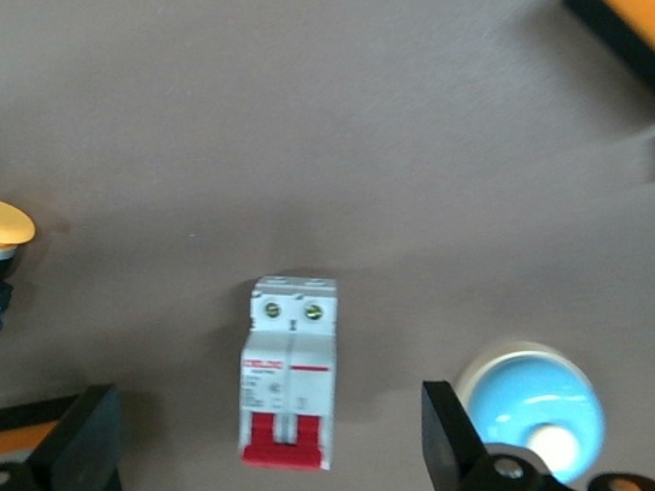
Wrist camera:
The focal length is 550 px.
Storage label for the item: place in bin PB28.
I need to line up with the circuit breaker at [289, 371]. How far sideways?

The lateral shift required before the jaws line up with the circuit breaker at [289, 371] is 0.005 m to the right.

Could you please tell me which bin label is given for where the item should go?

Bin PB28

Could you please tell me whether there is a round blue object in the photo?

Yes, there is a round blue object at the lower right.

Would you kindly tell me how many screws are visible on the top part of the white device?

There are two screws visible on it.

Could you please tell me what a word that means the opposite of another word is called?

A word with the opposite meaning is called an antonym.

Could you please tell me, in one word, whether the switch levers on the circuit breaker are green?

Red

